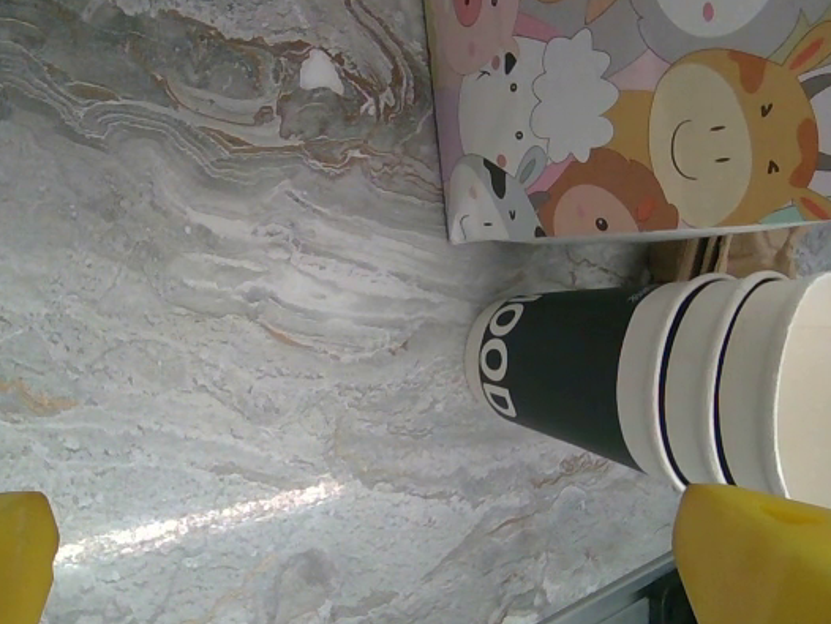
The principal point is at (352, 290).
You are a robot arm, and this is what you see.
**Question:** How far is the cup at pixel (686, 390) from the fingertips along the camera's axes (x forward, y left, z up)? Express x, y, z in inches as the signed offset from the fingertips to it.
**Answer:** (4.5, -4.4, 0.0)

